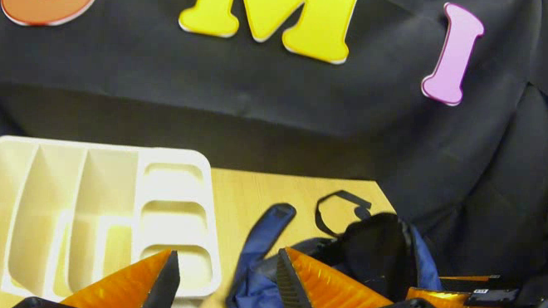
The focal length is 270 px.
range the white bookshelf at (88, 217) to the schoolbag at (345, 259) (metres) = 0.428
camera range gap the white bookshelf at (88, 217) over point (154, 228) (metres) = 0.083
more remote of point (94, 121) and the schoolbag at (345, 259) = point (94, 121)
